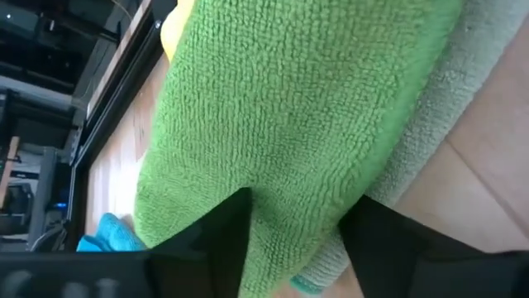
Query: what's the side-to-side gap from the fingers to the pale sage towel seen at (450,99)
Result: About 2.2 in right.
